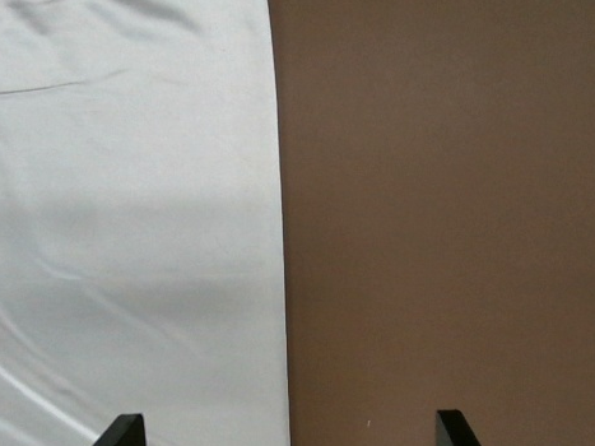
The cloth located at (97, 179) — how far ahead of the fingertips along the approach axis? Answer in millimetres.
356 millimetres
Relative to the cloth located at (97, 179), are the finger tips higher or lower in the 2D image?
lower
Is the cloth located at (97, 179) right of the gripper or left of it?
left
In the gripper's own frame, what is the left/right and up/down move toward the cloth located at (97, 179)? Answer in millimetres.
221 millimetres to the left and 81 millimetres up
